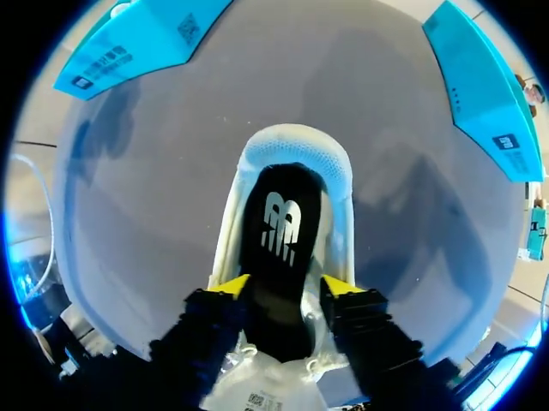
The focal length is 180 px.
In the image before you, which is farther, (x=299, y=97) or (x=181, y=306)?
(x=181, y=306)

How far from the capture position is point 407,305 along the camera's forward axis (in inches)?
7.49

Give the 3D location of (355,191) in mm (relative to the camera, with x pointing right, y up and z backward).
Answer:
(71, 20, -175)

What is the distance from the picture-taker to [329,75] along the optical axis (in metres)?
0.16

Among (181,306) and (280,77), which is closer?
(280,77)

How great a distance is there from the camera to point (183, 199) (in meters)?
0.17

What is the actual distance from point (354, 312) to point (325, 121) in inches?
6.76

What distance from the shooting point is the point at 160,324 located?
7.49 inches

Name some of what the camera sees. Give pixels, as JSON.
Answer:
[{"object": "dark insole", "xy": [280, 228]}, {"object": "white tongue", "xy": [265, 380]}]

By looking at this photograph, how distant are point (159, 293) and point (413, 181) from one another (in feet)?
1.18

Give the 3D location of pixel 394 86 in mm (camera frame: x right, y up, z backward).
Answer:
(141, 162, -163)

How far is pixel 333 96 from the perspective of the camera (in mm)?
166

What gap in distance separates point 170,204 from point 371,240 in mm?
229

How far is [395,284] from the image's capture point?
7.34 inches

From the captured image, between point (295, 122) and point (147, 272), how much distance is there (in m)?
0.27

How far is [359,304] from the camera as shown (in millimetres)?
75

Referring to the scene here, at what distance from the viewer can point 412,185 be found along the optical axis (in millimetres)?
175
